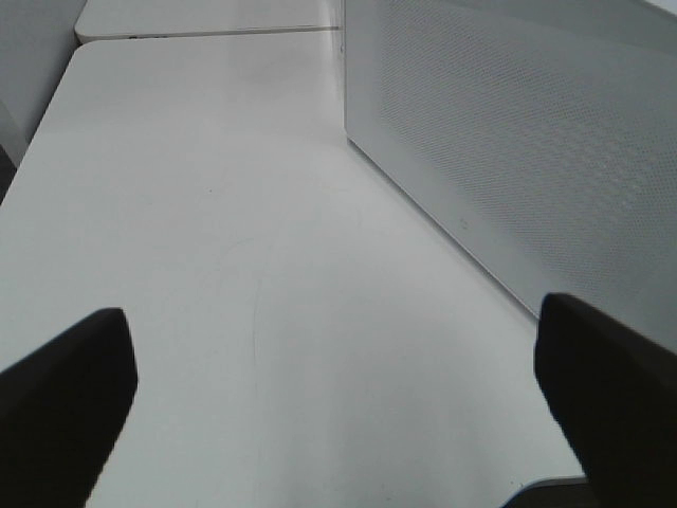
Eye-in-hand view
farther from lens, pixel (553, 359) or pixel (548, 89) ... pixel (548, 89)
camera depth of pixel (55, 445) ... 0.09 m
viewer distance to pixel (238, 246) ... 0.47 m
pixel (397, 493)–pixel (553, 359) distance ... 0.26 m
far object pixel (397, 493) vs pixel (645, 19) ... pixel (397, 493)
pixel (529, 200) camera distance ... 0.35 m
